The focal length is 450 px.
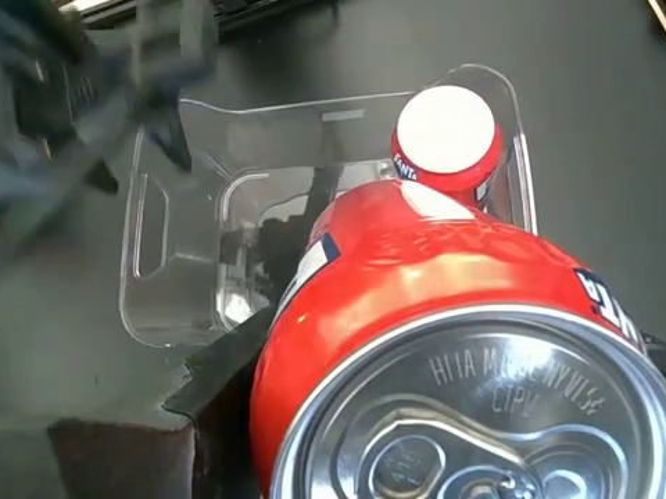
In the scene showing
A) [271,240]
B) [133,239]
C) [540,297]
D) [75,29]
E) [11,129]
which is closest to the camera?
[540,297]

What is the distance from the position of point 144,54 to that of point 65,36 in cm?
3.8

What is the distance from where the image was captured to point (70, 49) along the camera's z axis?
0.228 metres

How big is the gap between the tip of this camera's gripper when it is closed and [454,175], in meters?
0.156

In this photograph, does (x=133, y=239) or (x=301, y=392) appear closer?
(x=301, y=392)

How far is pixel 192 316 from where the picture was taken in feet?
1.296

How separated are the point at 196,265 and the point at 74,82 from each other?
0.673 feet

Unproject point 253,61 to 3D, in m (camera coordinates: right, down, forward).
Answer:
(-0.077, -0.185, 0.450)

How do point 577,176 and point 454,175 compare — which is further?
point 577,176

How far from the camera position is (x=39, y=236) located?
18.01 inches

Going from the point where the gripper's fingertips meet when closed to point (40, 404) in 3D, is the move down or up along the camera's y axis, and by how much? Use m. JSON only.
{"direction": "down", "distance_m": 0.116}

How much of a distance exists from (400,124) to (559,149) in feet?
0.598

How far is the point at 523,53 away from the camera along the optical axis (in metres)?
0.385

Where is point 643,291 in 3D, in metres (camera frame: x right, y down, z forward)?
(0.234, 0.032, 0.315)

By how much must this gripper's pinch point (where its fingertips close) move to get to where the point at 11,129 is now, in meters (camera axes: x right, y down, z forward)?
(-0.147, -0.066, 0.080)

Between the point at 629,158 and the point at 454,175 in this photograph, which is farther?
the point at 629,158

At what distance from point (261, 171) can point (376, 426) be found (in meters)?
0.376

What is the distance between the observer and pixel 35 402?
0.415m

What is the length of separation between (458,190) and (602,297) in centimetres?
19.6

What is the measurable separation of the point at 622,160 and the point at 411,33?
0.220 metres

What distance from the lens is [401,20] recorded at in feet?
1.389

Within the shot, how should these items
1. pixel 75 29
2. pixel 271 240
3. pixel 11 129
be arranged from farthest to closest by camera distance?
pixel 271 240, pixel 75 29, pixel 11 129

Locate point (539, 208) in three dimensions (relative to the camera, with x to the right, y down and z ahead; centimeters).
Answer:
(16.7, -3.3, 34.9)

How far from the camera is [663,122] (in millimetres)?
341

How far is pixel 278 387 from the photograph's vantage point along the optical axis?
0.066 meters

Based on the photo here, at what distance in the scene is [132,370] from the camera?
0.398 meters

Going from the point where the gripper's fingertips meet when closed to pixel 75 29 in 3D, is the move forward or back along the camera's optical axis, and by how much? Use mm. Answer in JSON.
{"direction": "forward", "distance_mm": 122}
